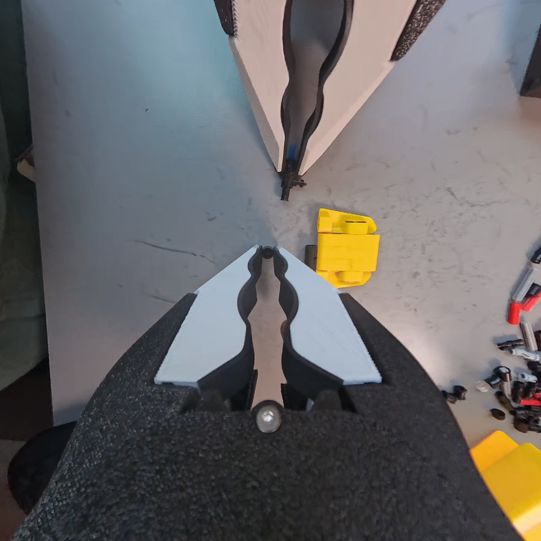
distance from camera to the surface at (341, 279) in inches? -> 6.0
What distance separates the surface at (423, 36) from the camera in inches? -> 5.0
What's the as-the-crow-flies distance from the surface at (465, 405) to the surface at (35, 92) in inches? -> 14.3
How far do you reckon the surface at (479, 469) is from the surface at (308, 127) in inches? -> 10.3
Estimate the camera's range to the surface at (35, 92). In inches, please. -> 5.4
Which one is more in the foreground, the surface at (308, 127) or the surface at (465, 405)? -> surface at (308, 127)
